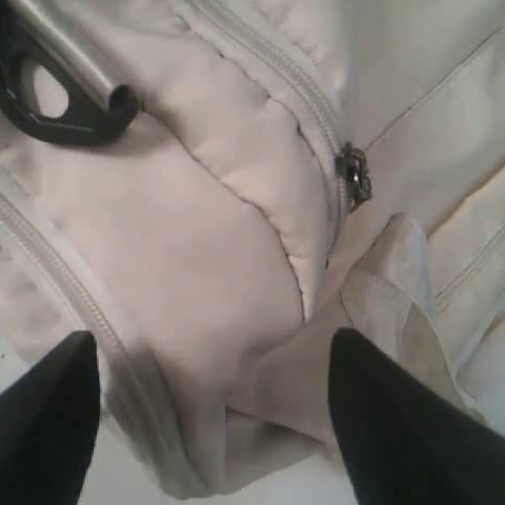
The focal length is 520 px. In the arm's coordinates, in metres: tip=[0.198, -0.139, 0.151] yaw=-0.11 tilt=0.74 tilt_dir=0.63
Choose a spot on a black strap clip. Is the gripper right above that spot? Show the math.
Black strap clip: at (49, 95)
Spot straight below the gripper: (172, 357)
Error right in the picture ≈ -0.030 m
Error up in the picture ≈ 0.069 m
Picture right, in the arm's axes = (cos(yaw), sin(yaw)) = (cos(-0.11), sin(-0.11)) = (0.994, -0.110)
Picture up, in the arm's axes = (-sin(yaw), cos(yaw)) = (0.110, 0.994)
Move = error right × picture right + error up × picture up = -0.030 × (0.994, -0.110) + 0.069 × (0.110, 0.994) = (-0.022, 0.072) m
Goal = tip + move = (0.198, -0.139) + (-0.022, 0.072) = (0.176, -0.067) m
Length of the move = √((-0.022)² + 0.072²) = 0.075 m
Lined up (within 0.02 m)? 0.075 ≥ 0.02, so no
